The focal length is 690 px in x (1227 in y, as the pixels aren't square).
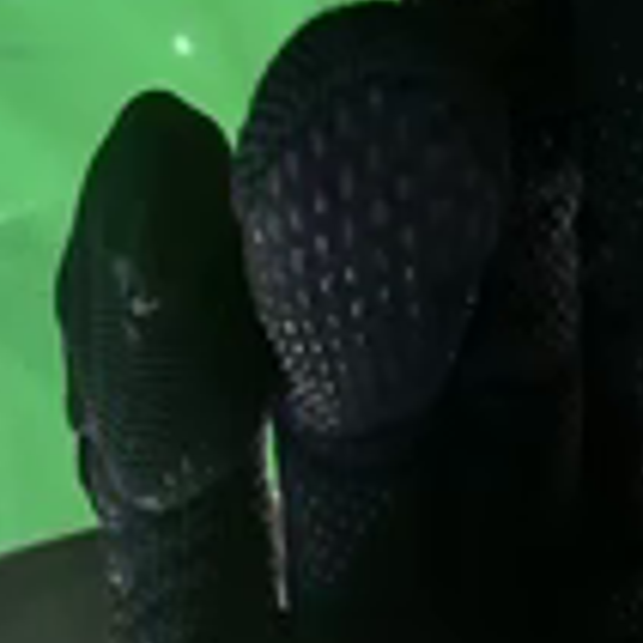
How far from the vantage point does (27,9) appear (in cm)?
109.0

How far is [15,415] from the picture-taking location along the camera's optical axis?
133.3 centimetres

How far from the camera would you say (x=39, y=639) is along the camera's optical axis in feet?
9.030

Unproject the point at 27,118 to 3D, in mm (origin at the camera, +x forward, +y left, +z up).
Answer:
(1160, 467, 187)

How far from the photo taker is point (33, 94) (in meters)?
1.148

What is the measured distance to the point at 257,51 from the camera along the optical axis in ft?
4.044

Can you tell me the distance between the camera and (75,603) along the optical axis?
2.836 metres

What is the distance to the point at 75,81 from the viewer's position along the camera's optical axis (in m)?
1.158

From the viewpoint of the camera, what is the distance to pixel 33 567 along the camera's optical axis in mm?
2883

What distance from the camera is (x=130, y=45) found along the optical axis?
1.162 m

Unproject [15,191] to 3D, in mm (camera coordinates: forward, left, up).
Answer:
(1199, 498, 125)
